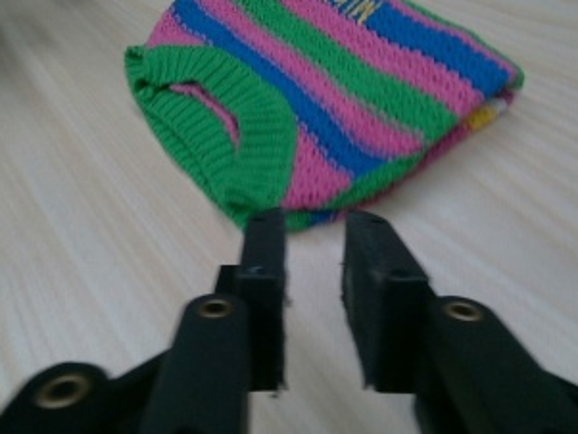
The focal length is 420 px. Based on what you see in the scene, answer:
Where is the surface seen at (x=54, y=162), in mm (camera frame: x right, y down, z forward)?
(-116, -27, 201)

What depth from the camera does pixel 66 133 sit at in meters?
0.211

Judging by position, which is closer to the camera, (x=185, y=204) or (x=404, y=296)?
(x=404, y=296)

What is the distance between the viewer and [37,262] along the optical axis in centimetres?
17.4

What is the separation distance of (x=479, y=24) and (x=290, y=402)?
0.200 meters

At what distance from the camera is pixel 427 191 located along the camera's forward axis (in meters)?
0.169

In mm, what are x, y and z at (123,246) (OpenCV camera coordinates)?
(-69, 12, 173)

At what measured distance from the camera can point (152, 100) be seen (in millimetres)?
205

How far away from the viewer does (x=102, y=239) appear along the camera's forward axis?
0.576 ft

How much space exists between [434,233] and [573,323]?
51mm

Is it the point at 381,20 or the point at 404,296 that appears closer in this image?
the point at 404,296

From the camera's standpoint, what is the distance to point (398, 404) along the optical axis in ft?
0.435

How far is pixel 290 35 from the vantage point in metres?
0.201

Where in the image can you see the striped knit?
(327, 87)

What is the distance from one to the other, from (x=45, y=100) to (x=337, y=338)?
0.203 m

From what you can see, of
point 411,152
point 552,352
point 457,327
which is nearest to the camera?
point 457,327

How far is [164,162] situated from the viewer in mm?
193

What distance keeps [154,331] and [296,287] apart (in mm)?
55
